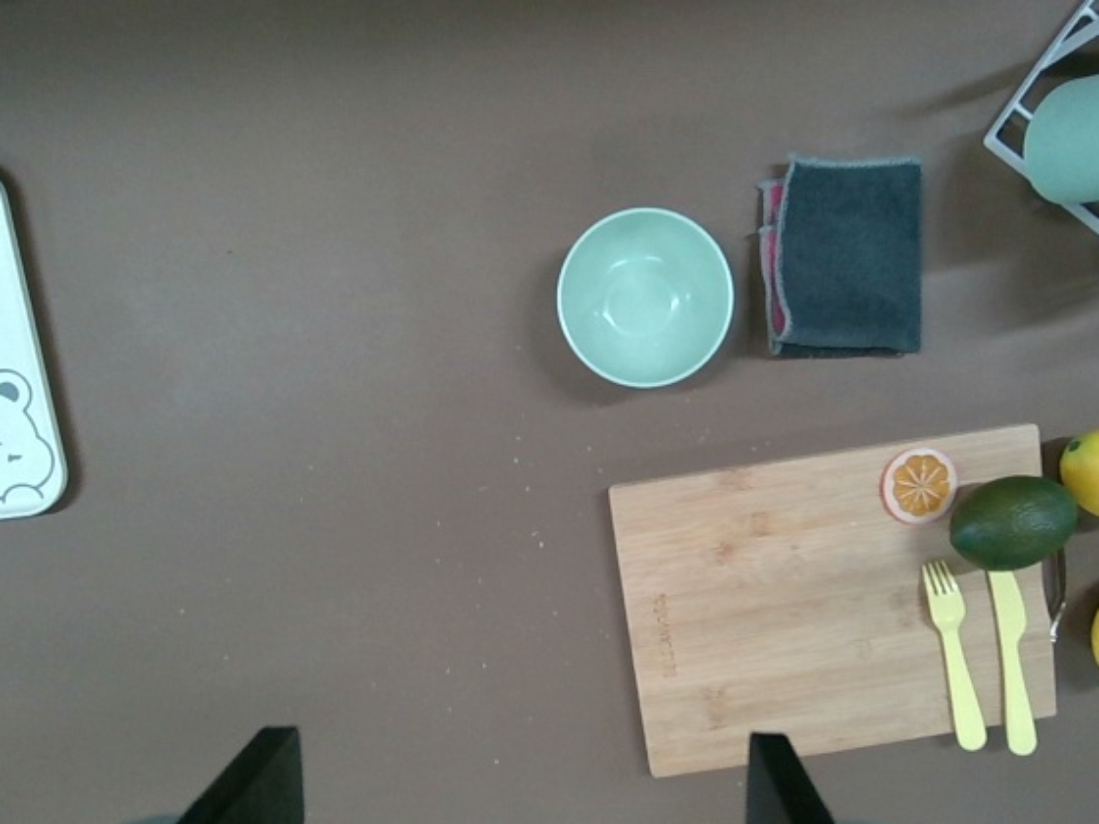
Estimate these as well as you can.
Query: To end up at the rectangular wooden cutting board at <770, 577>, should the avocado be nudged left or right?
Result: left
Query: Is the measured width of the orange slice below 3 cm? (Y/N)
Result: N.
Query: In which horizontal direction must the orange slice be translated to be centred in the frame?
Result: left
